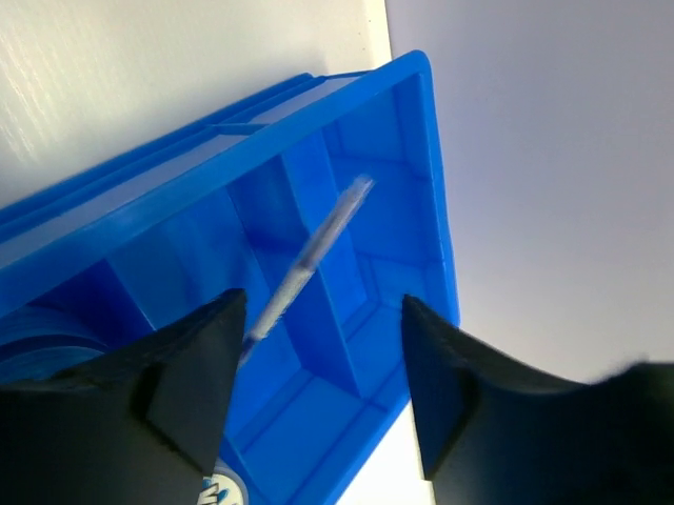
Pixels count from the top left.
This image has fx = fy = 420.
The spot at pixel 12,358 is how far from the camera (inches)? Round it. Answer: 5 inches
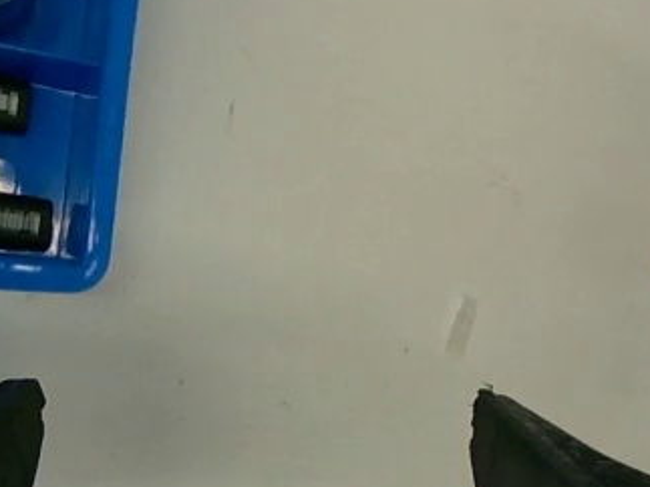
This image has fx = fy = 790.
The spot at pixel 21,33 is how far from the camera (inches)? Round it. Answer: 14 inches
